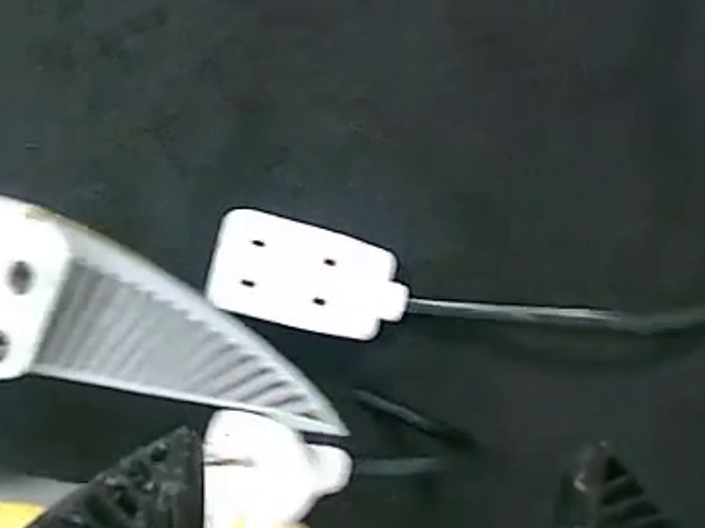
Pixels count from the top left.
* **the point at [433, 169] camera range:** 0.286 m
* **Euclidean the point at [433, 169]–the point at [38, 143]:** 0.122 m
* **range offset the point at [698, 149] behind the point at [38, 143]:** 0.041 m
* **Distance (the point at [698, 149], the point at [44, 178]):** 0.207 m
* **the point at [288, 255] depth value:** 0.256 m
